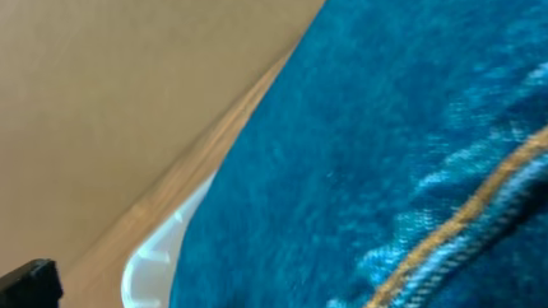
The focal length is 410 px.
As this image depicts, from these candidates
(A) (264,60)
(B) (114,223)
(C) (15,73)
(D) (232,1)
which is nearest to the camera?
(C) (15,73)

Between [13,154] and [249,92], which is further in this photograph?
[249,92]

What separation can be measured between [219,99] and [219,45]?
0.245 ft

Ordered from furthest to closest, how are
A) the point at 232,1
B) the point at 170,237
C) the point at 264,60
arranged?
1. the point at 264,60
2. the point at 232,1
3. the point at 170,237

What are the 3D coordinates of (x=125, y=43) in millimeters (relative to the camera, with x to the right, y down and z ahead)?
(-141, -104, 376)

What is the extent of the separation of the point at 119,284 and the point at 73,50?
0.999ft

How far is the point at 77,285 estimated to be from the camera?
568 mm

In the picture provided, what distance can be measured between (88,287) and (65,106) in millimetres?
281

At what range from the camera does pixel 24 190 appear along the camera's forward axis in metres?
0.443

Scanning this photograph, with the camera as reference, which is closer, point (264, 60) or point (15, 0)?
point (15, 0)

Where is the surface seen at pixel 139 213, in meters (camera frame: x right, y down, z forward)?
(-0.176, 0.077, 0.533)

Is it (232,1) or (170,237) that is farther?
(232,1)

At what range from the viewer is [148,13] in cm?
36.6

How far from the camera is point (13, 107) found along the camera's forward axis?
369 millimetres

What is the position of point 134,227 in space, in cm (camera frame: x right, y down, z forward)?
(-18.2, 9.5, 53.2)

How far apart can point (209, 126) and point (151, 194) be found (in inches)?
4.74

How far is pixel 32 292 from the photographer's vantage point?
8.1 cm

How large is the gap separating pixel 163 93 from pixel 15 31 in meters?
0.154

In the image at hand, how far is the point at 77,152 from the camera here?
0.438 metres

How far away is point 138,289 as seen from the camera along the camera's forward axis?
0.993ft

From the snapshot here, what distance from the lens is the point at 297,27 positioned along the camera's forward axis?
18.18 inches

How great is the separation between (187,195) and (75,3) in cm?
24.7

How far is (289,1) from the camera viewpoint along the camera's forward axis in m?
0.430
